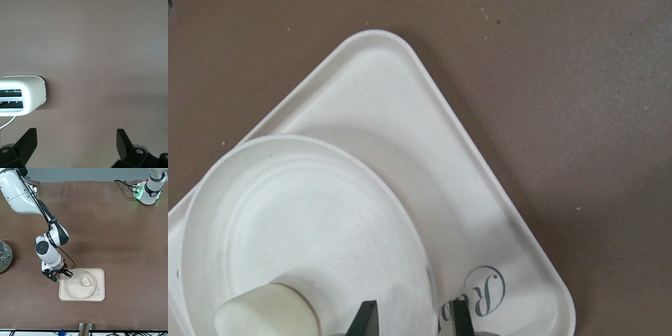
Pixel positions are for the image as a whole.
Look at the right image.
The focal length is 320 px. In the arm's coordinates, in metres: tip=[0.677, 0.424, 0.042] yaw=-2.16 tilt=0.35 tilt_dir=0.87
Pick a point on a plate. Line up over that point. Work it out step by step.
Plate: pixel (309, 216)
Where the gripper would land: (431, 298)
Offset right in the image ≈ -0.088 m
Offset up in the image ≈ 0.046 m
Image right, in the arm's axes = (cos(yaw), sin(yaw)) = (cos(-2.16), sin(-2.16)) = (-0.556, -0.831)
Image up, in the arm's axes = (-sin(yaw), cos(yaw)) = (0.831, -0.556)
Move = offset right * image right + offset up * image up = -0.088 * (-0.556, -0.831) + 0.046 * (0.831, -0.556) = (0.087, 0.048) m
Goal = tip + move = (0.677, 0.424) + (0.087, 0.048) = (0.764, 0.472) m
Length of the move = sqrt(0.087^2 + 0.048^2) = 0.099 m
Lined up before the move (within 0.02 m)? 0.099 >= 0.02, so no
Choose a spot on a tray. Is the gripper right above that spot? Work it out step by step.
Tray: pixel (416, 125)
Where the gripper would land: (431, 298)
Offset right in the image ≈ -0.011 m
Offset up in the image ≈ 0.102 m
Image right, in the arm's axes = (cos(yaw), sin(yaw)) = (cos(-2.16), sin(-2.16)) = (-0.556, -0.831)
Image up, in the arm's axes = (-sin(yaw), cos(yaw)) = (0.831, -0.556)
Move = offset right * image right + offset up * image up = -0.011 * (-0.556, -0.831) + 0.102 * (0.831, -0.556) = (0.091, -0.048) m
Goal = tip + move = (0.677, 0.424) + (0.091, -0.048) = (0.768, 0.376) m
Length of the move = sqrt(0.091^2 + (-0.048)^2) = 0.103 m
Lined up (within 0.02 m)? 0.103 >= 0.02, so no
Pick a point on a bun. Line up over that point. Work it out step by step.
Bun: pixel (267, 319)
Where the gripper would land: (431, 298)
Offset right in the image ≈ -0.099 m
Offset up in the image ≈ -0.016 m
Image right, in the arm's axes = (cos(yaw), sin(yaw)) = (cos(-2.16), sin(-2.16)) = (-0.556, -0.831)
Image up, in the arm's axes = (-sin(yaw), cos(yaw)) = (0.831, -0.556)
Move = offset right * image right + offset up * image up = -0.099 * (-0.556, -0.831) + (-0.016) * (0.831, -0.556) = (0.042, 0.091) m
Goal = tip + move = (0.677, 0.424) + (0.042, 0.091) = (0.719, 0.515) m
Length of the move = sqrt(0.042^2 + 0.091^2) = 0.100 m
Lined up before the move (within 0.02 m)? 0.100 >= 0.02, so no
